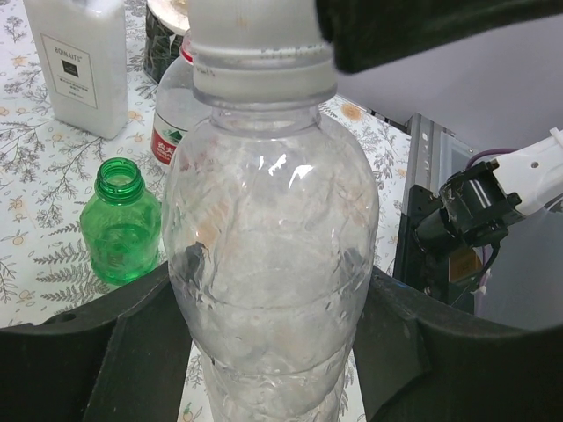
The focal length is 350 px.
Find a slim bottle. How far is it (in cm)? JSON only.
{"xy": [270, 210], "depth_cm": 7.2}
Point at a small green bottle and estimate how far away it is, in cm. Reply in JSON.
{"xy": [120, 219], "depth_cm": 24.3}
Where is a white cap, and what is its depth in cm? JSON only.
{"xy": [260, 52], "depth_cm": 6.0}
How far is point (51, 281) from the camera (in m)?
0.32
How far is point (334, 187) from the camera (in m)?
0.08
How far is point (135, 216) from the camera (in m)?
0.25
